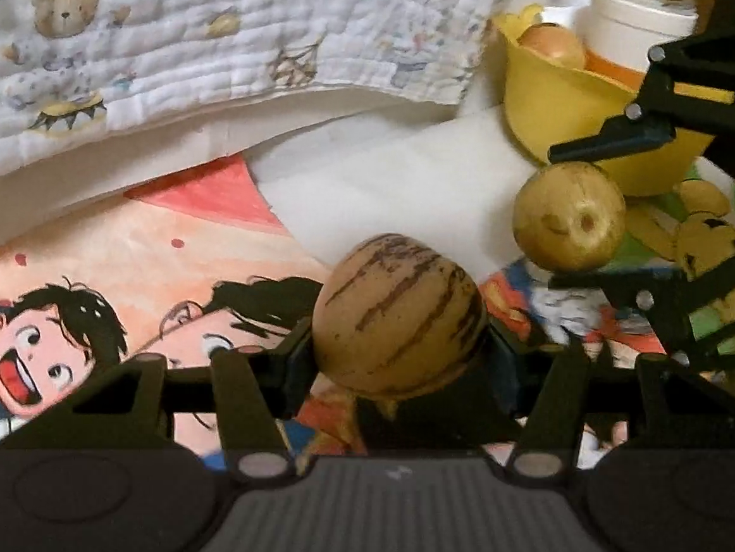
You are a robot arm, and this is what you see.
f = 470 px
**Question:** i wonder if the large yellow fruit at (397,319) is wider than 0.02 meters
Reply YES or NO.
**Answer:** YES

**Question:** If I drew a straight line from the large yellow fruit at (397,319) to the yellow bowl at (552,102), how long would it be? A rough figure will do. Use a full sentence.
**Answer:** The distance of the large yellow fruit at (397,319) from the yellow bowl at (552,102) is about 0.23 meters.

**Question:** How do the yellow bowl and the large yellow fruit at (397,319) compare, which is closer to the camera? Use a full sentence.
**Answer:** Between the yellow bowl and the large yellow fruit at (397,319), the one that comes first in depth is the large yellow fruit.

